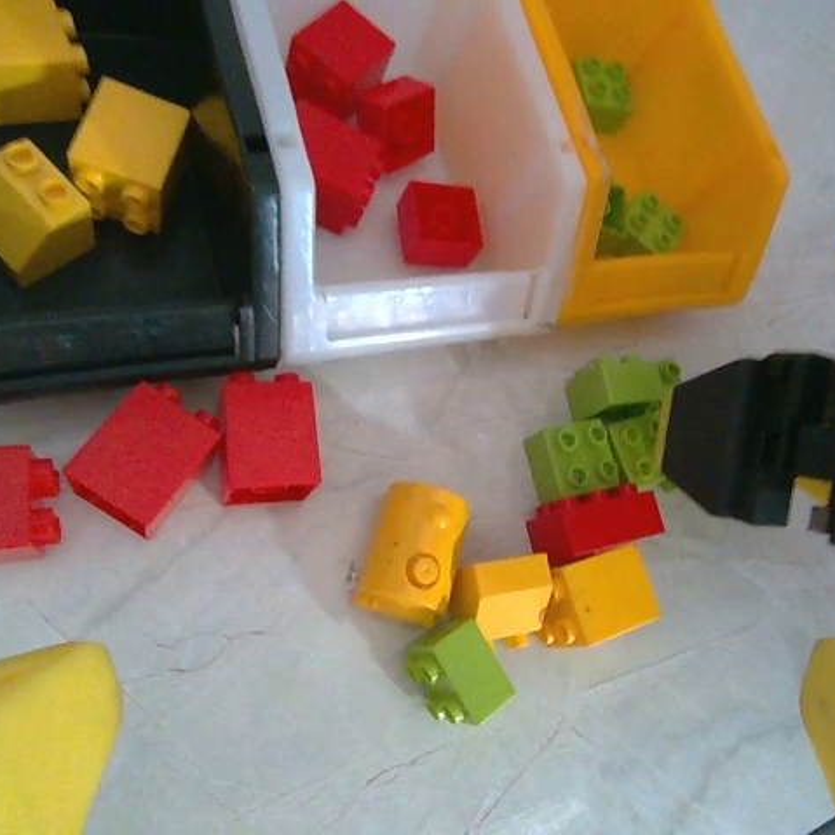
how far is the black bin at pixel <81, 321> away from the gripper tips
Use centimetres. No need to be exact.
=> 18 cm
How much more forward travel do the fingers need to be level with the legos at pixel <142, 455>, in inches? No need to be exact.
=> 5 in
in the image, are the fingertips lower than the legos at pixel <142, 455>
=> yes
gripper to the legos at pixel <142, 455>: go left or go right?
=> left
